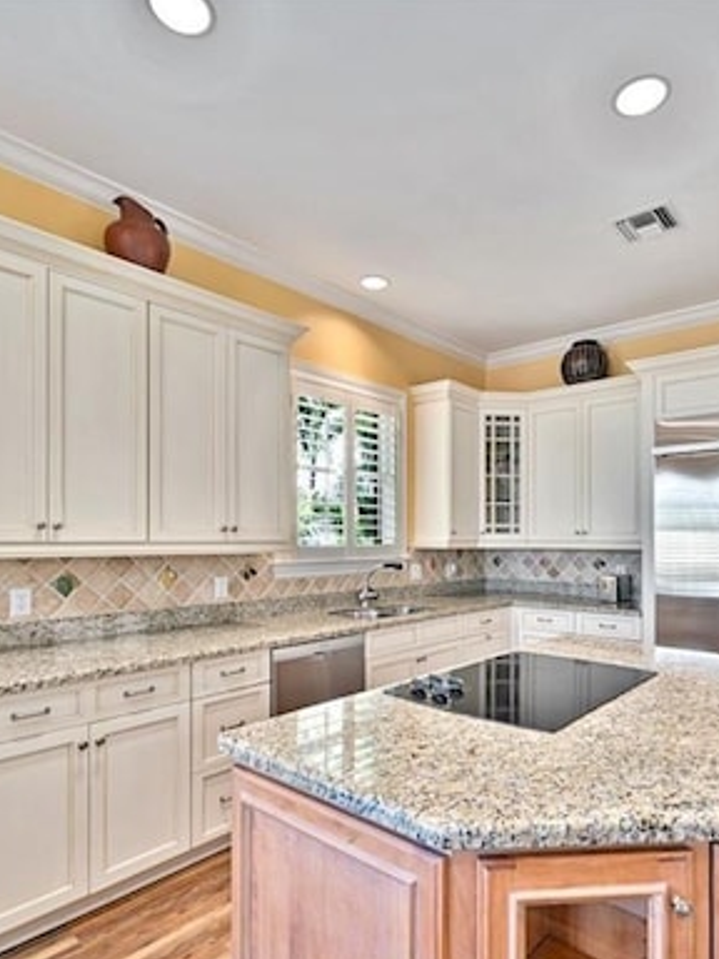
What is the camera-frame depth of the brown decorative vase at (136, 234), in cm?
274.8
